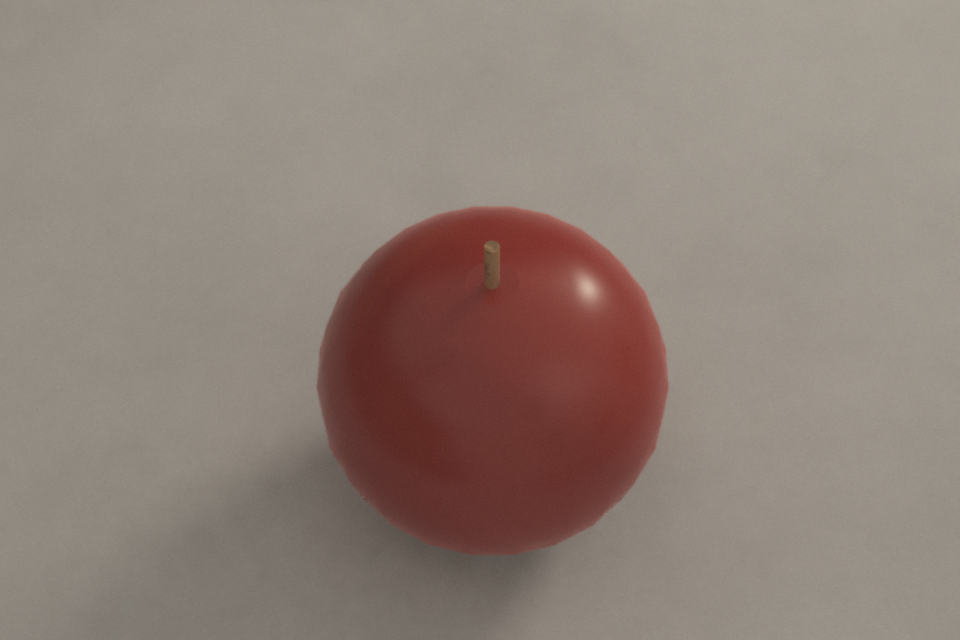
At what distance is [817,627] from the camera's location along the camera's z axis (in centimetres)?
27.9

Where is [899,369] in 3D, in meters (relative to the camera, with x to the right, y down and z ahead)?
(0.088, 0.010, 0.313)

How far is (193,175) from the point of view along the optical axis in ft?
1.134

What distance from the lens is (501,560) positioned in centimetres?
28.8

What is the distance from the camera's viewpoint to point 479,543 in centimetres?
26.1

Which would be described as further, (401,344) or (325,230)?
(325,230)

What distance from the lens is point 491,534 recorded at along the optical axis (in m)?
0.258

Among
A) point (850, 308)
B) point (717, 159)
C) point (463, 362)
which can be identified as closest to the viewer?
point (463, 362)

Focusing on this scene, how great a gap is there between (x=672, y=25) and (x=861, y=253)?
0.268 ft

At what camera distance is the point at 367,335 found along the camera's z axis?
0.835ft

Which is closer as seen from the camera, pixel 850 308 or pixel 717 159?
pixel 850 308

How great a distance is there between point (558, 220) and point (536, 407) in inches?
1.69

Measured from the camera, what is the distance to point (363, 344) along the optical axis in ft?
0.836

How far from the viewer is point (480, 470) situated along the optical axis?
0.247m

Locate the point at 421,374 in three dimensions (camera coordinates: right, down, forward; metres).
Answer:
(-0.010, 0.009, 0.247)

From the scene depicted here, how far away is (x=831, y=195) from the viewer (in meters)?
0.340

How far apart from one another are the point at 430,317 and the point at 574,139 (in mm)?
114

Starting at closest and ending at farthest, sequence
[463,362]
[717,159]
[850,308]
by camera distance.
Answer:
[463,362], [850,308], [717,159]

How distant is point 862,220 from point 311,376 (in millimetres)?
129

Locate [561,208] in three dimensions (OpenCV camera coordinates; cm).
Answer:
(1.9, -2.5, 33.9)

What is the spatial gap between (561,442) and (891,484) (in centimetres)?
8.5

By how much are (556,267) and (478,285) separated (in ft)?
0.047
